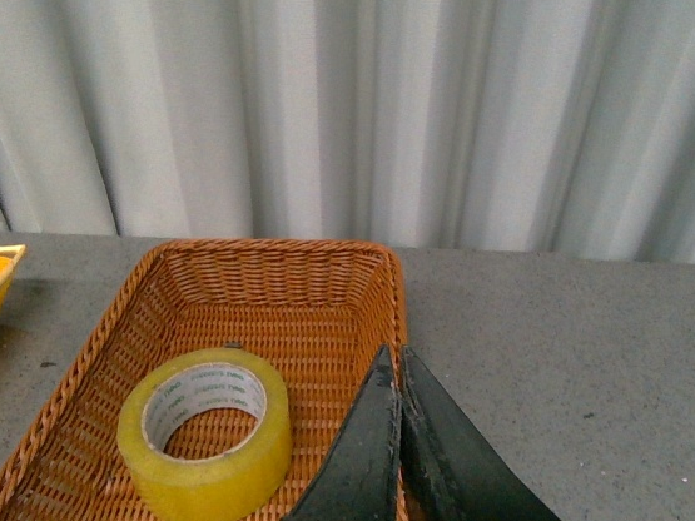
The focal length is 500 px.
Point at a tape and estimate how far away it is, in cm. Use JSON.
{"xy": [208, 492], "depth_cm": 29.4}
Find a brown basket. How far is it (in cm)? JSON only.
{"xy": [313, 307], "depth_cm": 49.7}
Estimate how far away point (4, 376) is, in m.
0.44
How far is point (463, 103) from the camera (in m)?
0.55
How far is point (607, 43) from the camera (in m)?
0.51
